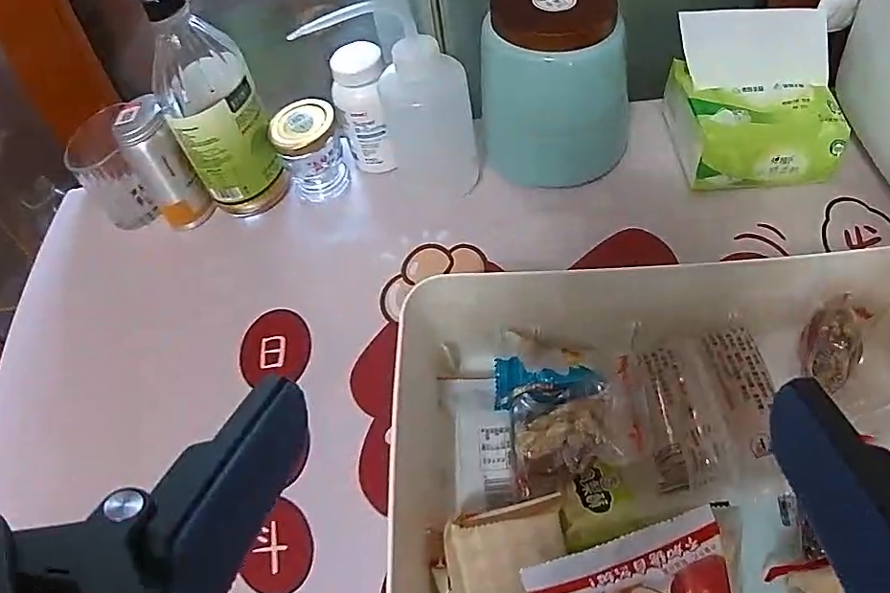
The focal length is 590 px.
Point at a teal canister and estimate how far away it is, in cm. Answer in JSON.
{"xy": [554, 31], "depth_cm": 35.6}
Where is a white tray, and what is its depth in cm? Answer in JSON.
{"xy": [585, 307], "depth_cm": 31.9}
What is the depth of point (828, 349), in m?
0.312
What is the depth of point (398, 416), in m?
0.251
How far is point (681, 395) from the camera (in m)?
0.289
